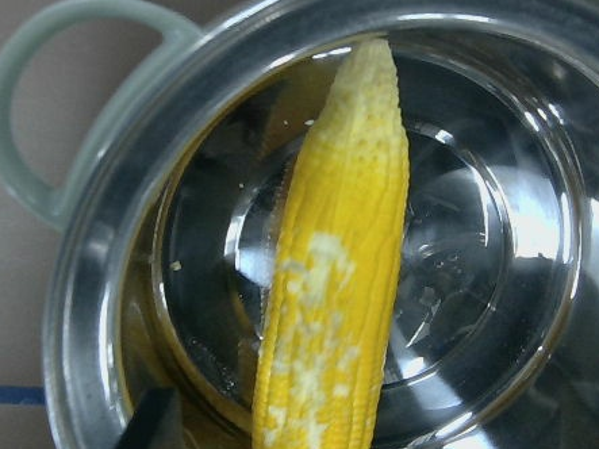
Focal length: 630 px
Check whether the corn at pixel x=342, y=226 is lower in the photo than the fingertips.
no
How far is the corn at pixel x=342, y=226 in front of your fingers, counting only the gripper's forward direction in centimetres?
about 7.3 cm
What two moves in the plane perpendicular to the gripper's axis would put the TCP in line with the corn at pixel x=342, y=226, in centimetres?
0.4 cm to the left and 3.1 cm up
